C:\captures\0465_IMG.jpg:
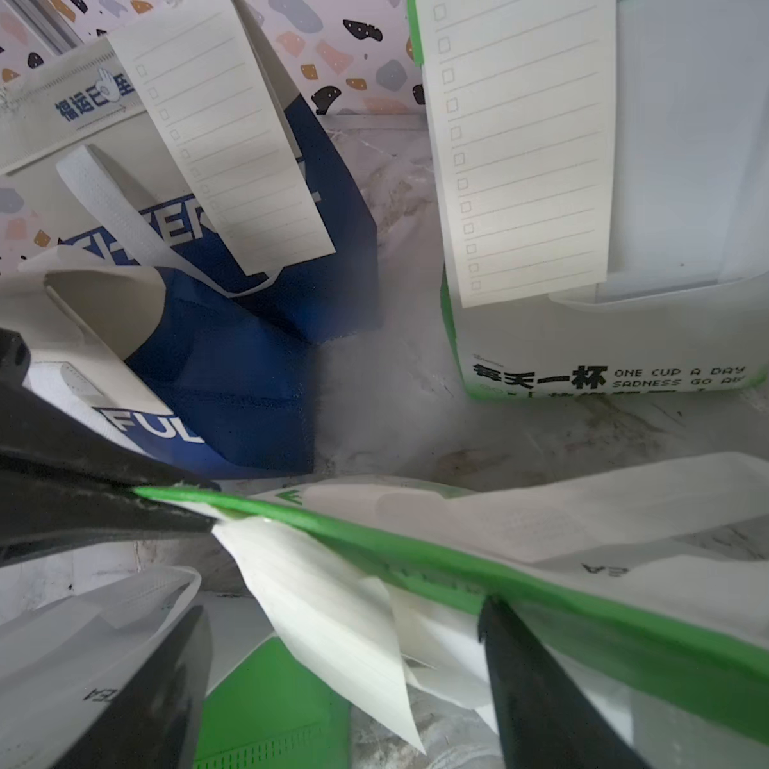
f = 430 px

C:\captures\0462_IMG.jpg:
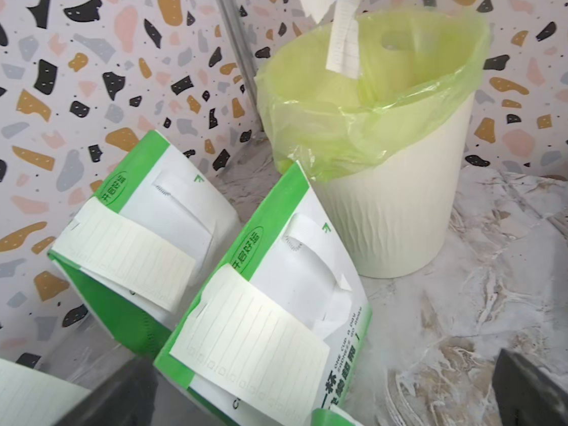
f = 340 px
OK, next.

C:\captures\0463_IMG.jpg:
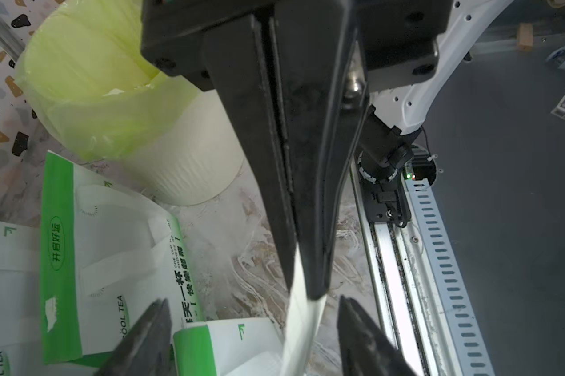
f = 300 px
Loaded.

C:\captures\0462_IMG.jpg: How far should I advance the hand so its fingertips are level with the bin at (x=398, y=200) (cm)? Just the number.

29.3

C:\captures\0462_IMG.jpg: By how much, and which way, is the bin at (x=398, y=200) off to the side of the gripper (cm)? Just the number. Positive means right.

8.7

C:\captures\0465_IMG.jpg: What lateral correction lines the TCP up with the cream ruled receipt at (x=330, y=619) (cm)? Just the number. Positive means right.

-0.6

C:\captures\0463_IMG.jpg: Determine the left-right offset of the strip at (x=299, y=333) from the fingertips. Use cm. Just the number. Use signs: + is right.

1.2

